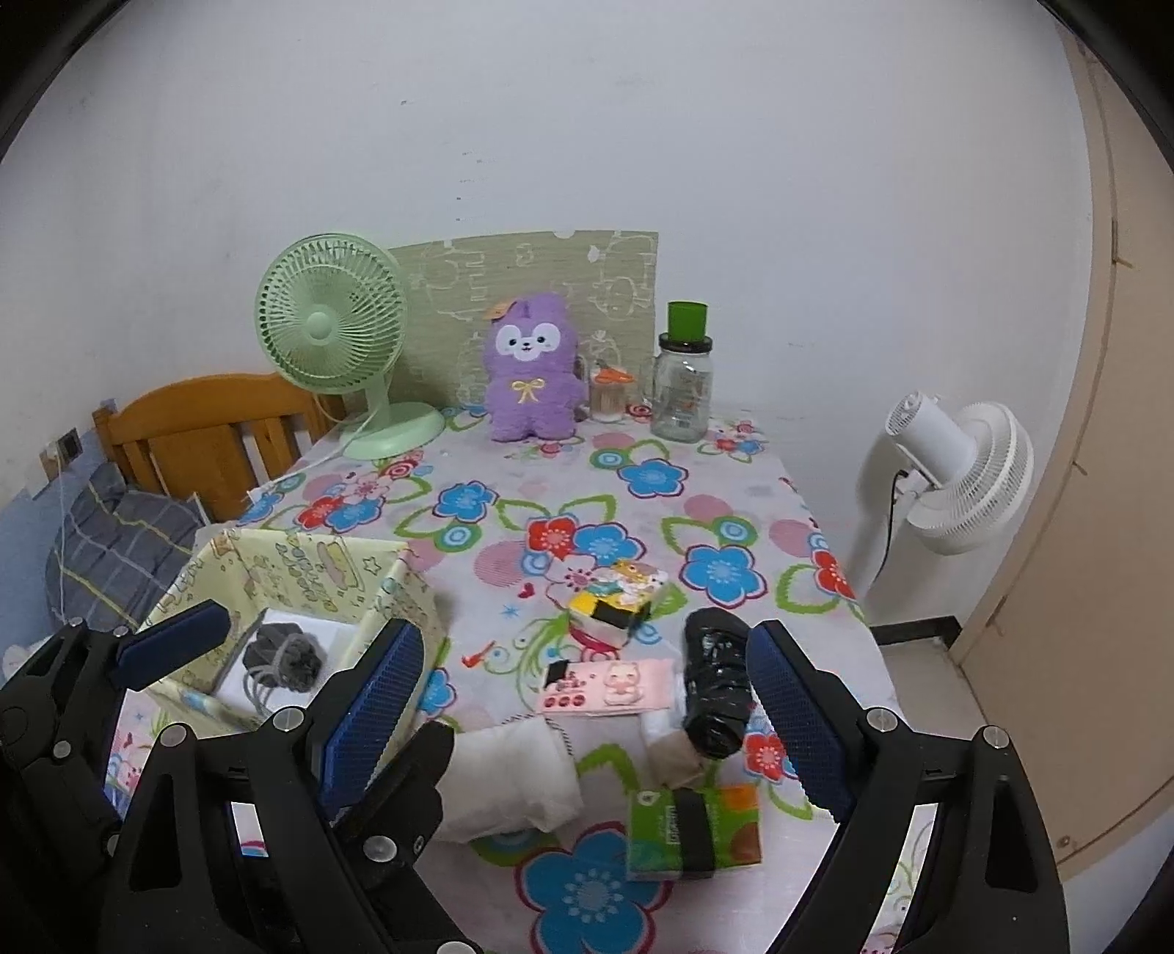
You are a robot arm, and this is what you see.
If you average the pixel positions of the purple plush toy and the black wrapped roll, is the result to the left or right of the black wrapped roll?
left
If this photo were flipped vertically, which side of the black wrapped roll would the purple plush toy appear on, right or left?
left
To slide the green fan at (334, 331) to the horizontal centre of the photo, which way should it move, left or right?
right
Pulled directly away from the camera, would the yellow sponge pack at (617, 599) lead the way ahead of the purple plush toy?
no
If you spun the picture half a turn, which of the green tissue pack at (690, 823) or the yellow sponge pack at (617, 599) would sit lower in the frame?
the yellow sponge pack
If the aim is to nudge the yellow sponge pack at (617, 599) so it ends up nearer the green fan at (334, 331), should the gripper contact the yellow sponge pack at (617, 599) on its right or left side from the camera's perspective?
right
